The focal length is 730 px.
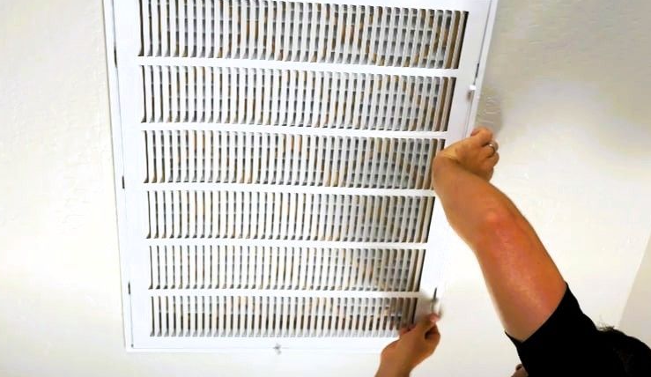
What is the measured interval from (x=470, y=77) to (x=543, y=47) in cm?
15

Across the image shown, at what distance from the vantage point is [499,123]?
138 cm

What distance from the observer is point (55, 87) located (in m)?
1.29

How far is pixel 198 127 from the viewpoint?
4.32 feet

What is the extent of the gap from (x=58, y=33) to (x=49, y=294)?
1.83 ft

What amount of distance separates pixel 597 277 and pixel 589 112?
0.40 m

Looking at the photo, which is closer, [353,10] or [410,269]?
[353,10]

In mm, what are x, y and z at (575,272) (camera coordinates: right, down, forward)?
(540, 182, 1565)

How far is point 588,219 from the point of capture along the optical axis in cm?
150

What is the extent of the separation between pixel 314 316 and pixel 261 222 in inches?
10.2

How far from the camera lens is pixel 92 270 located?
4.86ft

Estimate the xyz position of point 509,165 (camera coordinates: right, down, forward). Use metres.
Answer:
(0.36, -0.05, 1.43)

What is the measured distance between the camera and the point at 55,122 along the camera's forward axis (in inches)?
51.9

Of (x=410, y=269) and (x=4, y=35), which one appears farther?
(x=410, y=269)

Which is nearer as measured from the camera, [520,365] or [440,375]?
[520,365]

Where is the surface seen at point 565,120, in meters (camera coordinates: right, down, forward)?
(0.46, -0.13, 1.39)

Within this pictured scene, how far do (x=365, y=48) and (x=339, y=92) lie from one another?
0.09m

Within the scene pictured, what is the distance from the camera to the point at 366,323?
1564mm

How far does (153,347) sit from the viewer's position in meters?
1.56

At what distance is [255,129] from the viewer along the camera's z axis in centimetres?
133

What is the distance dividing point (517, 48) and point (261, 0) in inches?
18.4
